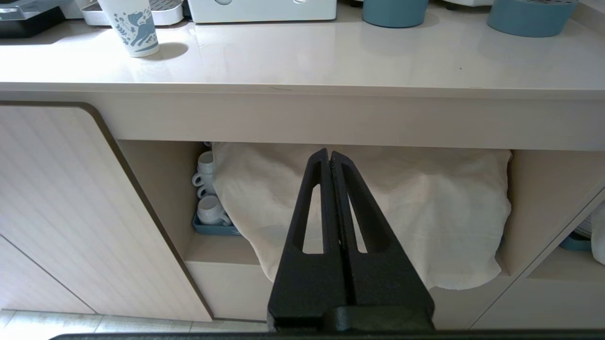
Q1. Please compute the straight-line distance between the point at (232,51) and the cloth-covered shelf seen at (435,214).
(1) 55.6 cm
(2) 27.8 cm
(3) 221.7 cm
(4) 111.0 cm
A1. 1

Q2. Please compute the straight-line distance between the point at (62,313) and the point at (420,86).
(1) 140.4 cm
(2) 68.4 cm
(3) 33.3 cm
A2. 1

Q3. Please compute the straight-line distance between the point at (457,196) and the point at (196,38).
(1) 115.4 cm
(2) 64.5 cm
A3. 2

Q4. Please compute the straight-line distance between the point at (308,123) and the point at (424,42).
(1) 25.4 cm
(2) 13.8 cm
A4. 1

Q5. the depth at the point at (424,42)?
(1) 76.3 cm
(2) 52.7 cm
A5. 2

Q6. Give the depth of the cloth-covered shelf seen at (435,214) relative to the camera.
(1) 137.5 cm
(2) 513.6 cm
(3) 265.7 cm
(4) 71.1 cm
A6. 4

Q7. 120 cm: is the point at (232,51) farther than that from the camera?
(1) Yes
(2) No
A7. 2

